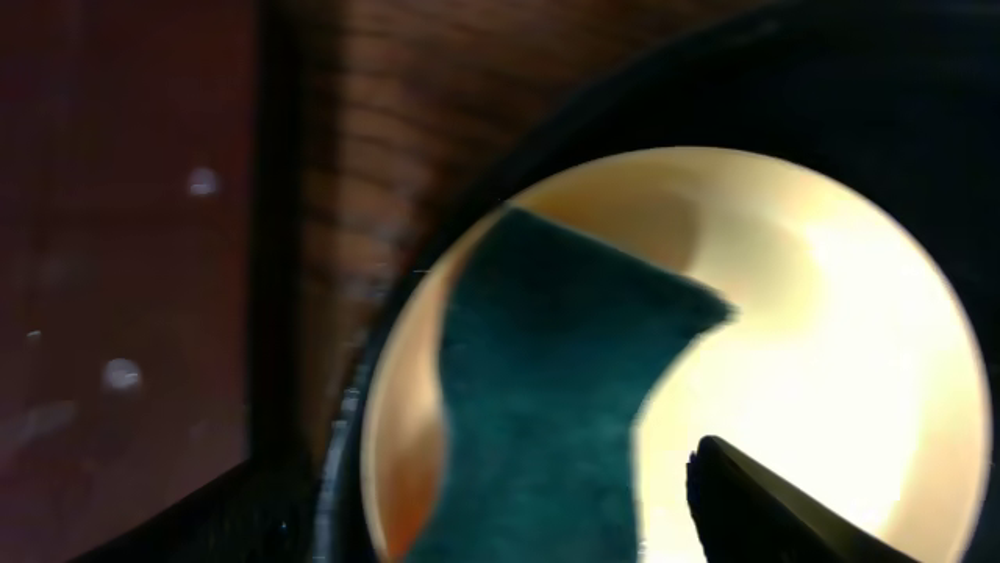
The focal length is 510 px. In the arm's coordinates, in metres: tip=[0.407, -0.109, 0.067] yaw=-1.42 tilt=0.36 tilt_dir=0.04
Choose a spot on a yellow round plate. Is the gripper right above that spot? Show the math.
Yellow round plate: pixel (835, 382)
Spot straight below the gripper: (492, 367)
Error right in the image ≈ 0.113 m
Error up in the image ≈ -0.004 m
Image right, in the arm's axes = (cos(yaw), sin(yaw)) = (cos(-1.42), sin(-1.42)) = (0.150, -0.989)
Image up, in the arm's axes = (-sin(yaw), cos(yaw)) = (0.989, 0.150)
Move = error right × image right + error up × image up = 0.113 × (0.150, -0.989) + (-0.004) × (0.989, 0.150) = (0.013, -0.112) m
New position = tip + move = (0.407, -0.109) + (0.013, -0.112) = (0.420, -0.221) m
Distance to move = √(0.013² + (-0.112)²) = 0.113 m
Lined up (within 0.02 m)? 0.113 ≥ 0.02, so no
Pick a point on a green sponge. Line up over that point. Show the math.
Green sponge: pixel (571, 319)
Spot straight below the gripper: (492, 367)
Error right in the image ≈ 0.025 m
Error up in the image ≈ 0.015 m
Image right, in the arm's axes = (cos(yaw), sin(yaw)) = (cos(-1.42), sin(-1.42)) = (0.150, -0.989)
Image up, in the arm's axes = (-sin(yaw), cos(yaw)) = (0.989, 0.150)
Move = error right × image right + error up × image up = 0.025 × (0.150, -0.989) + 0.015 × (0.989, 0.150) = (0.019, -0.022) m
New position = tip + move = (0.407, -0.109) + (0.019, -0.022) = (0.426, -0.131) m
Distance to move = √(0.019² + (-0.022)²) = 0.029 m
Already lined up (within 0.02 m)? 0.029 ≥ 0.02, so no
